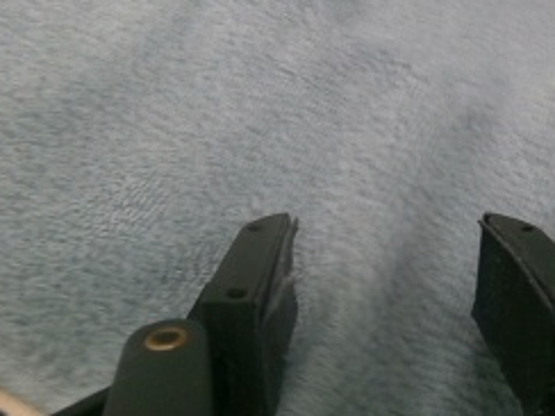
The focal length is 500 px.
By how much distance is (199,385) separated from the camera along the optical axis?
0.061 m

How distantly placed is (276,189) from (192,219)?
0.024 m

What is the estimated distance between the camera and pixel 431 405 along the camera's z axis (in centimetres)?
9.3

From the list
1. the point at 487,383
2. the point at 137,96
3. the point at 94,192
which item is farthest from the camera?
the point at 137,96

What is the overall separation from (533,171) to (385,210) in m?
0.054

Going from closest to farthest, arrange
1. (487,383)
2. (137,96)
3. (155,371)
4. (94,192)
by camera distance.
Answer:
(155,371) < (487,383) < (94,192) < (137,96)

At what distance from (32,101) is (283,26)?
3.21 inches

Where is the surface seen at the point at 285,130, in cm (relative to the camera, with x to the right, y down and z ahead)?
(0.3, -2.3, 14.9)

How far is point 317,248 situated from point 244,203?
0.94 inches

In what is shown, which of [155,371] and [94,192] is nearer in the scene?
[155,371]

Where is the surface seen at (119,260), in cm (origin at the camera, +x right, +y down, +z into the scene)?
(-3.5, 1.2, 11.5)

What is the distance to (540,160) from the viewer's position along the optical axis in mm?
147

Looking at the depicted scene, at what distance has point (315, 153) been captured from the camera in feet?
0.469

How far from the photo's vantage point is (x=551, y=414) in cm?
7.0

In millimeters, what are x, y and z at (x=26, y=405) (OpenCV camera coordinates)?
(-46, 36, 95)

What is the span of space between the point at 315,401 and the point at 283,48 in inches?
4.64

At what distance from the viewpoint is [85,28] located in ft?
0.554

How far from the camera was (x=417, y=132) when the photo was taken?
0.150 meters

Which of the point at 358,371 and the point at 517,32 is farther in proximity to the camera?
the point at 517,32

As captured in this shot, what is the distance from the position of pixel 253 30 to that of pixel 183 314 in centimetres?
10.6

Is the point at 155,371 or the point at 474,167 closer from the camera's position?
the point at 155,371

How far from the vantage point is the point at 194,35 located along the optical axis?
171mm

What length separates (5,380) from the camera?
9.8cm
